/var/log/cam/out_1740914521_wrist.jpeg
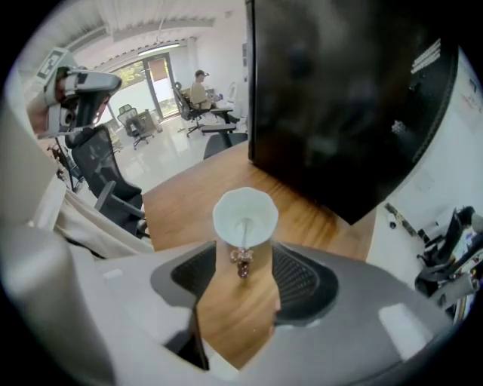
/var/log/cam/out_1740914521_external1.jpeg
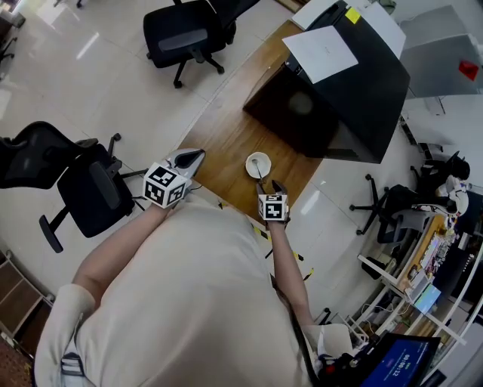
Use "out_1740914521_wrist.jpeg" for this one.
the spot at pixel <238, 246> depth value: 0.148 m
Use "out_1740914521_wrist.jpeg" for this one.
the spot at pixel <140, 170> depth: 1.798 m
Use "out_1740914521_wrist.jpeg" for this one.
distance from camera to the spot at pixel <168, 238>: 0.233 m
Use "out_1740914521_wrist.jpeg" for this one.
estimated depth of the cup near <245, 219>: 0.217 m
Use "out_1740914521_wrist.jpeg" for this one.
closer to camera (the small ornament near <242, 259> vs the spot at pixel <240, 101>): the small ornament near <242, 259>
